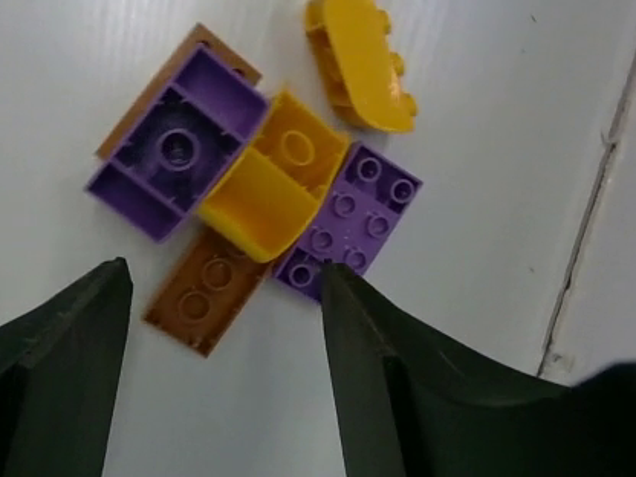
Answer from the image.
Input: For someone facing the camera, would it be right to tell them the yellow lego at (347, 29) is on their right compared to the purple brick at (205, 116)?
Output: no
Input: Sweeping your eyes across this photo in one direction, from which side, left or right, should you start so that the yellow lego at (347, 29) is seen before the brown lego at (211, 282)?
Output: right
